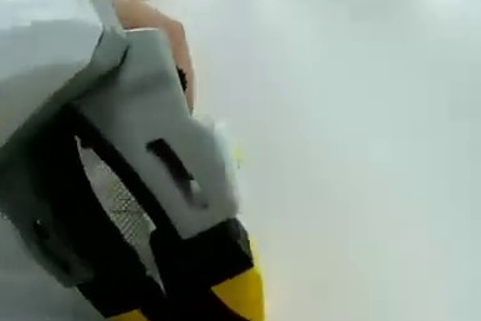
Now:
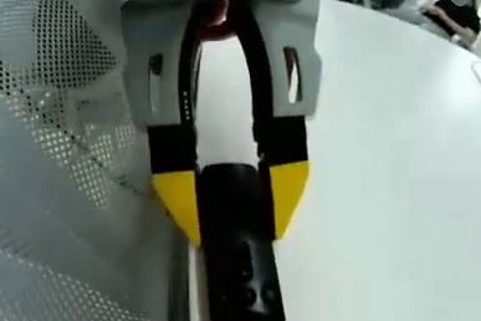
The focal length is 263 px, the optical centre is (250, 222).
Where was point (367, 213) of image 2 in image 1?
[356, 216]
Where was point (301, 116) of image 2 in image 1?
moved
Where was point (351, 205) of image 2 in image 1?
[334, 213]
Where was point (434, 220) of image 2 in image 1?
[447, 193]
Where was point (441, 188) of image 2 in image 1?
[452, 141]
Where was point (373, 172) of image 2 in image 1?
[357, 153]
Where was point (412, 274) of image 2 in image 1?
[422, 278]
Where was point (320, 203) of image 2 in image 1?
[295, 223]
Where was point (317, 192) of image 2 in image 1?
[289, 209]
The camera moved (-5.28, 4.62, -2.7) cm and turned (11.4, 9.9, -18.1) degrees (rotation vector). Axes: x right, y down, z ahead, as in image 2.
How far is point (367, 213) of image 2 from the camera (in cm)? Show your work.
Match in image 1: (356, 216)
Lens distortion: too large to triangulate
Depth by eye ≈ 17.2 cm
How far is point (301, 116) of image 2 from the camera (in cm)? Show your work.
Match in image 1: it moved, so can't triangulate
Depth by eye ≈ 11.9 cm
